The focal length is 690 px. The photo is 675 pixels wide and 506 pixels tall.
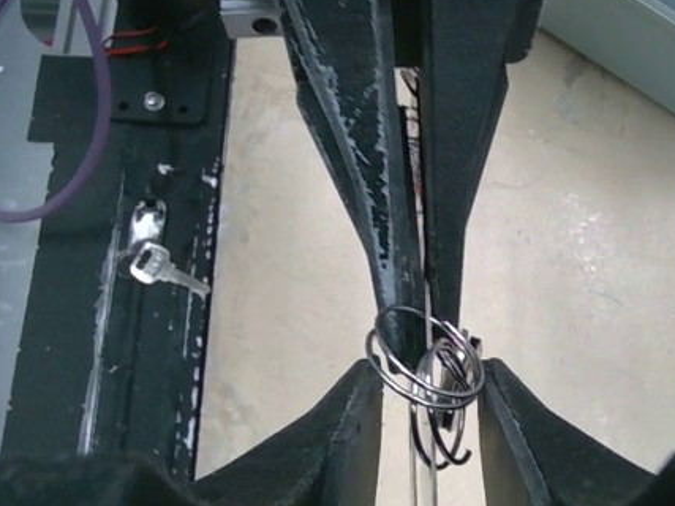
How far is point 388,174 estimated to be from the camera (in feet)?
0.414

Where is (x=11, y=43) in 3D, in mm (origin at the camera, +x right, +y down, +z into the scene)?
(-226, -148, 513)

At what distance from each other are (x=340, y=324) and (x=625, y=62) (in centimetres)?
28.0

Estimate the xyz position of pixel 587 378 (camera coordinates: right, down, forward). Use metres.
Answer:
(0.171, 0.086, 0.452)

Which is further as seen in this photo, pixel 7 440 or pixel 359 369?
pixel 7 440

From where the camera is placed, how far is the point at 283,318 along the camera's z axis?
1.539 ft

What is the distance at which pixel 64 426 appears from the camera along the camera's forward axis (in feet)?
1.475

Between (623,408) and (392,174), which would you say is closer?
(392,174)

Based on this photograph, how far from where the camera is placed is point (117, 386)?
0.456 meters

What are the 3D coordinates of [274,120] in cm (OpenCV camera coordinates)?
(-4.4, -9.5, 50.4)

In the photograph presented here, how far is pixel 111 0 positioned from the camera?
1.689 feet

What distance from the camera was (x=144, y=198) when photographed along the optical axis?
19.07 inches

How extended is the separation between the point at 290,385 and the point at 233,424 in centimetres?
4.2

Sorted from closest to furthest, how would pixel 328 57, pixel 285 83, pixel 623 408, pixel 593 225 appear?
1. pixel 328 57
2. pixel 623 408
3. pixel 593 225
4. pixel 285 83

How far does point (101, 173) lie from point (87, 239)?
47mm

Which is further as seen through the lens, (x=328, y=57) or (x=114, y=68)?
(x=114, y=68)

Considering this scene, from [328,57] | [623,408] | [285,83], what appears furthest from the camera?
[285,83]

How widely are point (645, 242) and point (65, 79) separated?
1.403 feet

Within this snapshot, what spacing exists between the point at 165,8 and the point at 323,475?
18.24 inches

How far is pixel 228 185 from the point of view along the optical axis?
49.3 centimetres

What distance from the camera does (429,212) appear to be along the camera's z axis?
129mm

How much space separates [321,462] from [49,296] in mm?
425

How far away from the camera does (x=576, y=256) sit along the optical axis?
1.553 feet
